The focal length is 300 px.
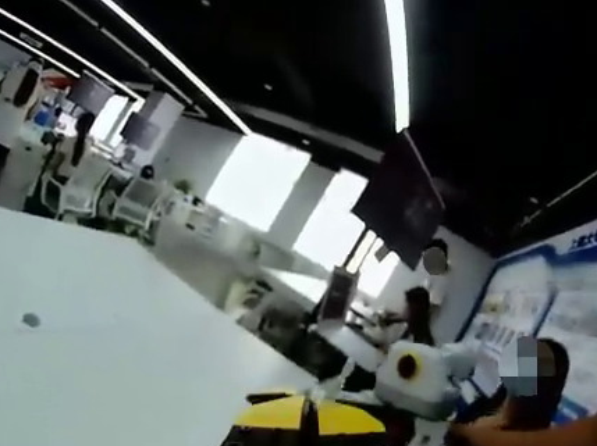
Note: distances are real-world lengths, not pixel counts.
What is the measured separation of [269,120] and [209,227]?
2.001 meters

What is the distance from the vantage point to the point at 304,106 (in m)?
4.167

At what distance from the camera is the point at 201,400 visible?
46.1cm

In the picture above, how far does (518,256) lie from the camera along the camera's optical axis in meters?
3.100

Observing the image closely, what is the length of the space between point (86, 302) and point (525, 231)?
14.267 ft

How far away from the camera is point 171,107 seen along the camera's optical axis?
5.786 m

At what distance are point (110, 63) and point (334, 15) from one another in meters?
5.363

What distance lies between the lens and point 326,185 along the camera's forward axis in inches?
204.90

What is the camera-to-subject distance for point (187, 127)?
6.084 metres

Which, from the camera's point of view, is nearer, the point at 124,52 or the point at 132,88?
the point at 124,52

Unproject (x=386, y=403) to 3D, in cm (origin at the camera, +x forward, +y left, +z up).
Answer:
(22.8, -8.1, -16.6)

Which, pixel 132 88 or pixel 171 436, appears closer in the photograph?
pixel 171 436

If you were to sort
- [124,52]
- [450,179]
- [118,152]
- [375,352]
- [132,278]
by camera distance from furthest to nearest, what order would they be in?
[124,52] → [450,179] → [118,152] → [375,352] → [132,278]

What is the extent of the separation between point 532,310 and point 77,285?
10.280 feet

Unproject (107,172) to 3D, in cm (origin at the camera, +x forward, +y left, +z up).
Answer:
(251.1, 192.1, 56.8)

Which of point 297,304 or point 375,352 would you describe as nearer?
point 375,352

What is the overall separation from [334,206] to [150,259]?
419.4 cm

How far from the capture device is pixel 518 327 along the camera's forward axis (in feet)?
6.906

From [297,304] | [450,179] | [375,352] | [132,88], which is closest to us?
[375,352]

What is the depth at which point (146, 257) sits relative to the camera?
106.4 cm

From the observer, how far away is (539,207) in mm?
2746

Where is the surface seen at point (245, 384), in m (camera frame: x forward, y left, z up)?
(0.606, 0.128, -0.371)

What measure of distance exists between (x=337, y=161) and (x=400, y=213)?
434.9 centimetres
